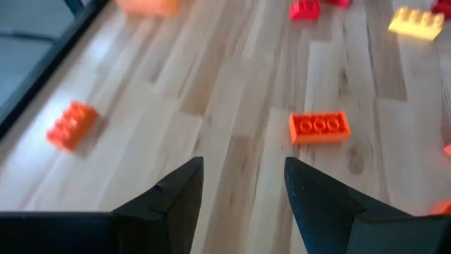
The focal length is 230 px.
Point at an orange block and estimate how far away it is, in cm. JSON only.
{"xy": [315, 128], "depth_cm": 26.8}
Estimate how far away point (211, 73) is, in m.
0.353
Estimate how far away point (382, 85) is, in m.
0.315
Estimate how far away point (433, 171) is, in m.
0.254
